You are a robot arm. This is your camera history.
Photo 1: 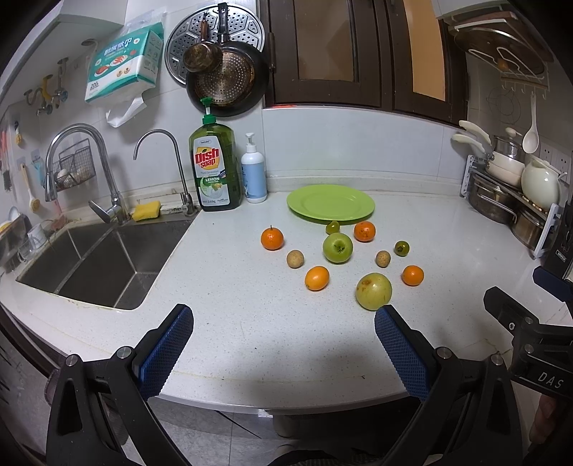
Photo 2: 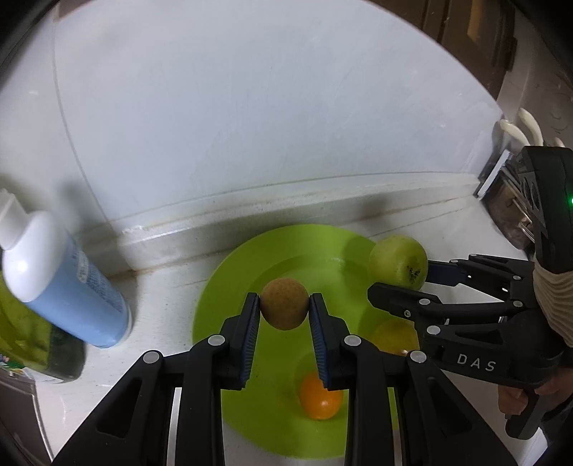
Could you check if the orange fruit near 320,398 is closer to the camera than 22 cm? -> yep
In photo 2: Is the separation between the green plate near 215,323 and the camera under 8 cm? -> nope
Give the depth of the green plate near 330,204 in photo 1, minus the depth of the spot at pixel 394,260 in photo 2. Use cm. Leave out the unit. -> 41.2
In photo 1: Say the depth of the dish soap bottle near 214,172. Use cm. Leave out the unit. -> 49.3
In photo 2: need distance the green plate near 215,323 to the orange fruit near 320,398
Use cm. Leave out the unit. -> 9.7
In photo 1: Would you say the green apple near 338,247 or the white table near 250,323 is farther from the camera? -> green apple
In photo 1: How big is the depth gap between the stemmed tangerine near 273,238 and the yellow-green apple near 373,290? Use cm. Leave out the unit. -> 13.2
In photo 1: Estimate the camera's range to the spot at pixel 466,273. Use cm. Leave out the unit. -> 30.5
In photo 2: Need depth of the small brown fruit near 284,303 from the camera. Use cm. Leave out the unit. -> 10.8
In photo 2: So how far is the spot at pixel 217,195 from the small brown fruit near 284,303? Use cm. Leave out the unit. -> 12.3
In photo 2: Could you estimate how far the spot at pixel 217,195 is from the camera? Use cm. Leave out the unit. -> 18.7
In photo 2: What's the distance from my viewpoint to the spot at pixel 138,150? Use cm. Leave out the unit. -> 12.2
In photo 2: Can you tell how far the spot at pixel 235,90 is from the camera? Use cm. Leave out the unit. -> 12.0
